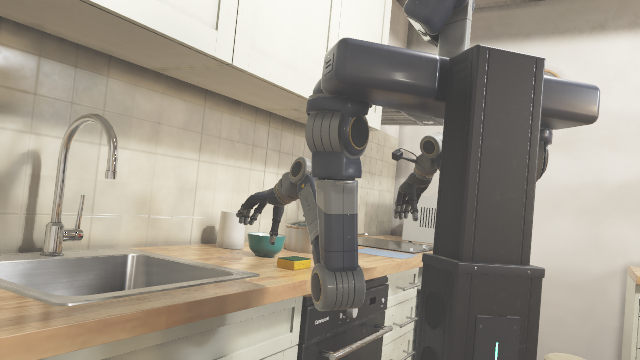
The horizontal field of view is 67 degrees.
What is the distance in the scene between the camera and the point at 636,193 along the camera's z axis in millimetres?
2722

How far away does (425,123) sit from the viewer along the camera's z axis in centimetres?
276.6

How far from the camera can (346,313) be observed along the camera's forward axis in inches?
58.84

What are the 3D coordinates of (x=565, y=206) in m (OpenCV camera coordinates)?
(1.472, 0.159, 2.892)

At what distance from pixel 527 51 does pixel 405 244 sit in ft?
4.978

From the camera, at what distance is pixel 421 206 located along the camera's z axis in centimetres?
280.7

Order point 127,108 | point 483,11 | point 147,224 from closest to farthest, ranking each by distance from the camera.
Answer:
point 127,108, point 147,224, point 483,11

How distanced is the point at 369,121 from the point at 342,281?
4.547 ft

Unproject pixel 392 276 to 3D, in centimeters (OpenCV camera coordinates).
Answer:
(28.2, 37.5, 187.5)

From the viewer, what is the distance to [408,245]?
2568 millimetres

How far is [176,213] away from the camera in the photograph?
1.651 meters

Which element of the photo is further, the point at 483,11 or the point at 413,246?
the point at 483,11

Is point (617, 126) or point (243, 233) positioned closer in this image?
point (243, 233)

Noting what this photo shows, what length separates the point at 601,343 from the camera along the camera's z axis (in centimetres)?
274.5

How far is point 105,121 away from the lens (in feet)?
3.745

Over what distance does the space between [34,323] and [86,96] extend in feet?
2.759

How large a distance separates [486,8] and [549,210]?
1.390 meters

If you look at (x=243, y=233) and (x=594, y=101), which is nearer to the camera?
(x=594, y=101)

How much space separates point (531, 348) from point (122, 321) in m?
0.642

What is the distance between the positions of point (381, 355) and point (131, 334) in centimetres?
122.8

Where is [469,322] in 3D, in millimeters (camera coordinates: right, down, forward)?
(228, 217, 735)

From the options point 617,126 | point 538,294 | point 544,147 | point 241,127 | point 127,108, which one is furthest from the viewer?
point 617,126

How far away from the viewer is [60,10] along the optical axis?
1048mm
